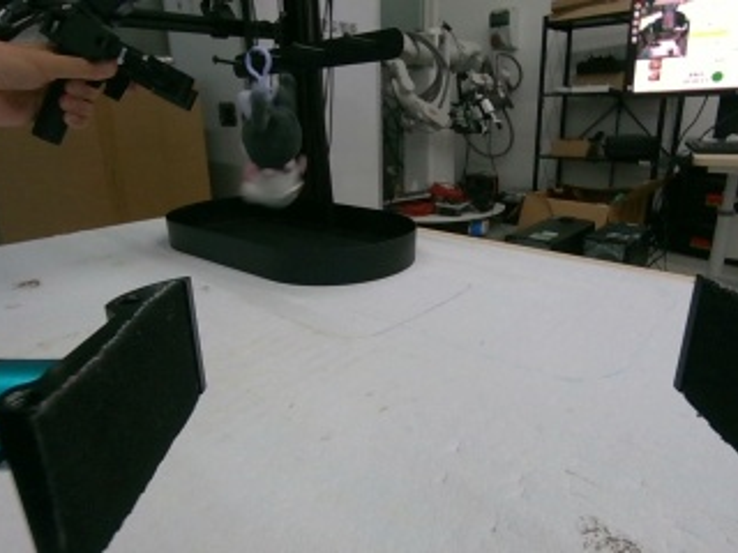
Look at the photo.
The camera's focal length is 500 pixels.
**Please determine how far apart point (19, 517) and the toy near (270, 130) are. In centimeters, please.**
38.6

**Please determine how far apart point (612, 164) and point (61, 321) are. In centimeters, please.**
313.1

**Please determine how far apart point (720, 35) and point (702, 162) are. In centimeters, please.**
45.8

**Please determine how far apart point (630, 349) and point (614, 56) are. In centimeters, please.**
307.3

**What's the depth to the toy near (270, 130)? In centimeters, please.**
49.0

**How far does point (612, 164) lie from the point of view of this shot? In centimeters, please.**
291.4

